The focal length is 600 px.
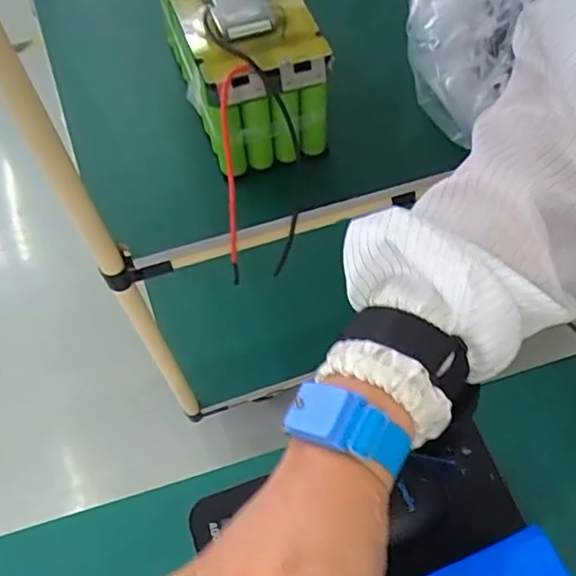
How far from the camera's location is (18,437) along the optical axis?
4.005 ft

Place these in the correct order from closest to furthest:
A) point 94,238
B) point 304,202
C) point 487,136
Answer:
1. point 487,136
2. point 94,238
3. point 304,202

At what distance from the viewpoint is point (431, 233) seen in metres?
0.285

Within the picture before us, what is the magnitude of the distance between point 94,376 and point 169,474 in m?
0.267

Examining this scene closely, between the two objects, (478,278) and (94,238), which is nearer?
(478,278)

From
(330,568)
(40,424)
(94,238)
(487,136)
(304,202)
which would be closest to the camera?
(330,568)

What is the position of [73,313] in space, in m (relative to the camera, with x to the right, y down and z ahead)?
(-0.448, 0.060, 1.305)

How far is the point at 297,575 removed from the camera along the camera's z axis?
220 mm

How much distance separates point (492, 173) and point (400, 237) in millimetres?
56

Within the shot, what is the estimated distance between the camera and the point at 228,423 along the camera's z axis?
4.005ft

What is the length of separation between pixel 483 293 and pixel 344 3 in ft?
2.701

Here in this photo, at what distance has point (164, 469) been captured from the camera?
1.196 metres

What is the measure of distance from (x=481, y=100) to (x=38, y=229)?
1.123 metres

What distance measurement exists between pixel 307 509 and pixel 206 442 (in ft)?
3.322

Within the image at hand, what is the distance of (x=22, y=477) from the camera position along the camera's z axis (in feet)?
3.955

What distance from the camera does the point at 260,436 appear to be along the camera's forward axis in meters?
1.265

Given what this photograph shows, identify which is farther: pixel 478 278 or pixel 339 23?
pixel 339 23

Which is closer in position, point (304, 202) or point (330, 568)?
point (330, 568)

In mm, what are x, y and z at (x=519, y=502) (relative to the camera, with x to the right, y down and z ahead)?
(156, 145, 377)

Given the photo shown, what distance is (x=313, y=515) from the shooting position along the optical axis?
0.243m

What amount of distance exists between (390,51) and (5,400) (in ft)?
3.341

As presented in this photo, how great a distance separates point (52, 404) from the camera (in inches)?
49.24

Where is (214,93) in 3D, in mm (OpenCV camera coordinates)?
(-72, -195, 655)
